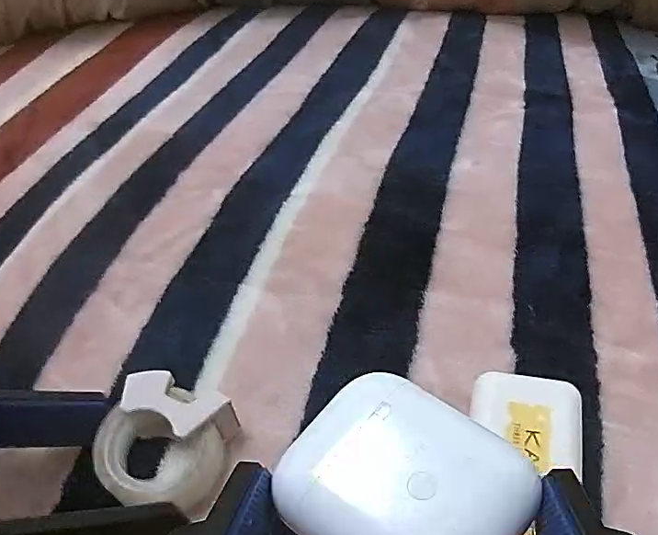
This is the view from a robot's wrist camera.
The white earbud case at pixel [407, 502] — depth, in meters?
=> 0.100
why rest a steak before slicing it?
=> Resting helps the meat hold on to its juices, so less runs out when you cut it.
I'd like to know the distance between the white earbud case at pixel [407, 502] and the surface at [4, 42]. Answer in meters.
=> 0.677
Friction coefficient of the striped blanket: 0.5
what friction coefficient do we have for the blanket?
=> 0.5, no unit
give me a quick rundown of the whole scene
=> A gripper with black and blue fingers is at the bottom of the frame, with a glossy white rounded case between two of its fingertips. A roll of clear tape sits to the left and a white item with a yellow label is partly hidden on the right. They're all over a plush striped blanket in mostly pink and navy.
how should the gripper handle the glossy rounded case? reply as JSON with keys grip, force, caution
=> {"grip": "opposite sides, fingers centred", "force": "light but firm", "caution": "smooth shell may slip, and avoid popping the lid open"}
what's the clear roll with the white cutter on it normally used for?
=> It's sticky tape, used for sticking light things like paper together.
